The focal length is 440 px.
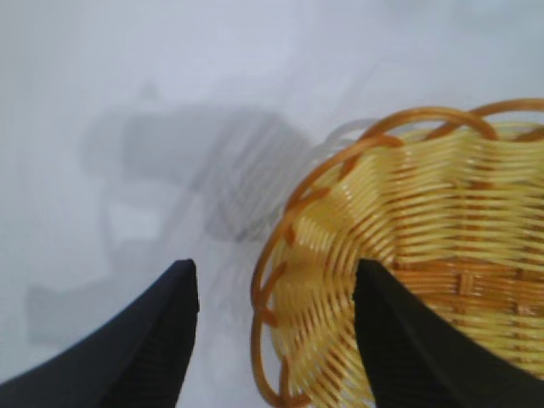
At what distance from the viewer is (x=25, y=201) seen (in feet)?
0.562

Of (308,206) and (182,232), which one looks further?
(182,232)

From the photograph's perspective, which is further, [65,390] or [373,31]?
[373,31]

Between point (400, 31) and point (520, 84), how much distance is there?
0.166 ft

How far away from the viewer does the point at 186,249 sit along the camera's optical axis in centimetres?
17.3

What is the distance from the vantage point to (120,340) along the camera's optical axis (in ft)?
0.265

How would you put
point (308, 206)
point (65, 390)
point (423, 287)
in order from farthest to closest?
point (423, 287), point (308, 206), point (65, 390)

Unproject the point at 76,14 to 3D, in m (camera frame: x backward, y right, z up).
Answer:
(-0.164, -0.075, 0.066)

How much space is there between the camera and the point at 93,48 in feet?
0.545

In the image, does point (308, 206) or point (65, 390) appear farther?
point (308, 206)

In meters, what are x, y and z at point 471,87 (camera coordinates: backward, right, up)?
(-0.170, 0.075, 0.040)

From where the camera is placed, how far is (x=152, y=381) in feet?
0.277

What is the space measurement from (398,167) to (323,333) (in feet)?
0.199

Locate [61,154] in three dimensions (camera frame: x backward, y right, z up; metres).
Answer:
(-0.170, -0.083, 0.015)

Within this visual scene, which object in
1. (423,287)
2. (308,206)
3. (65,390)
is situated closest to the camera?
(65,390)

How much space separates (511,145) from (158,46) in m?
0.126

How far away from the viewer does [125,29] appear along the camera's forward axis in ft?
0.543

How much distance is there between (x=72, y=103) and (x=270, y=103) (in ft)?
0.247

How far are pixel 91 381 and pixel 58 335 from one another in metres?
0.127

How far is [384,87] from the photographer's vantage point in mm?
169

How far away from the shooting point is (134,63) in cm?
16.7

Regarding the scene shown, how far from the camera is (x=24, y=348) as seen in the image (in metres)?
0.177

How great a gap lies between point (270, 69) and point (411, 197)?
0.234 feet
